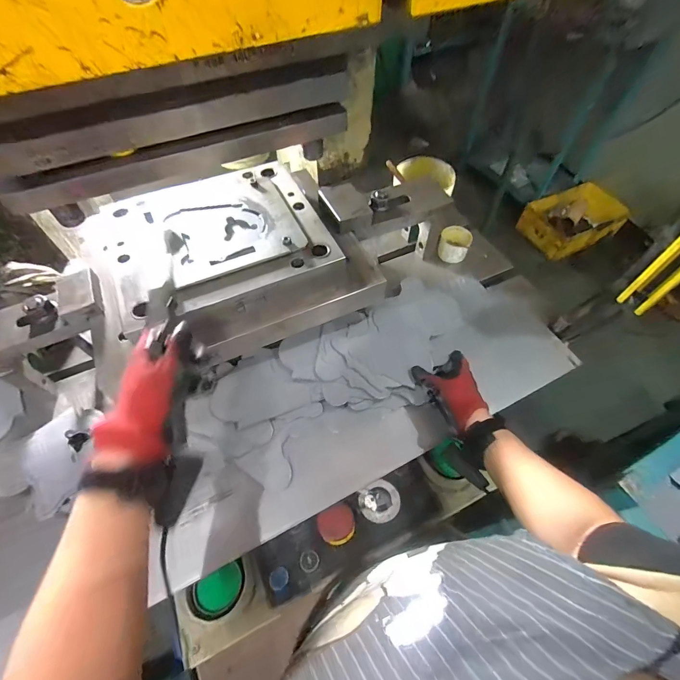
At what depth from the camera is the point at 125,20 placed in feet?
0.596

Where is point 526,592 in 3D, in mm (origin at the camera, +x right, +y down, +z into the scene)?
(118, 160, 228)

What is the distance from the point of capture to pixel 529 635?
0.204 m

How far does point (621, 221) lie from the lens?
177.9 cm

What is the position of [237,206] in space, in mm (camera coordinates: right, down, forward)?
(-169, -220, 595)

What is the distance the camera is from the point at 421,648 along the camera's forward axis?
0.223 metres

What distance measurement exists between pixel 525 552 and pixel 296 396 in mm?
396

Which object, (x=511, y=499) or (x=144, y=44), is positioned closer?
(x=144, y=44)

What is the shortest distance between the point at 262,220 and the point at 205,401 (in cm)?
30.5

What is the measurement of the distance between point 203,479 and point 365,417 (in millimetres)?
272

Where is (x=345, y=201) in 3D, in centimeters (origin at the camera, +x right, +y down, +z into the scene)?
(1.0, -24.7, 64.0)

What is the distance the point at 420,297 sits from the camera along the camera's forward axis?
73.6cm

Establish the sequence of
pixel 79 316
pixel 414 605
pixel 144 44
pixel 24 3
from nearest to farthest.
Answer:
pixel 24 3, pixel 144 44, pixel 414 605, pixel 79 316

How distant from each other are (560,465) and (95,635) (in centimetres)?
111.6

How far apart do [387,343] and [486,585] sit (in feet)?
1.387

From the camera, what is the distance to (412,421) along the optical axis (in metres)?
0.605

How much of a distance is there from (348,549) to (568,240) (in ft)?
6.692

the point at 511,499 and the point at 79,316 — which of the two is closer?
the point at 511,499

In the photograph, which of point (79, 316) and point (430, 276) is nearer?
point (79, 316)

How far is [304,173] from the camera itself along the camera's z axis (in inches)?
28.80

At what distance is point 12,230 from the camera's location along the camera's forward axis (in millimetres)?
713

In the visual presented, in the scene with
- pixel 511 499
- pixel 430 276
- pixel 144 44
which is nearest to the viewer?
pixel 144 44

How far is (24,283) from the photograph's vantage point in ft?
2.076
